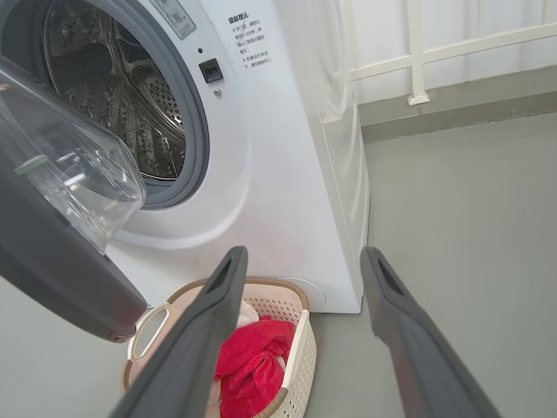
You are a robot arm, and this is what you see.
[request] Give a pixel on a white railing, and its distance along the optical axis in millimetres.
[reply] column 416, row 52, 1061 mm
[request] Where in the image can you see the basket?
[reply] column 300, row 360
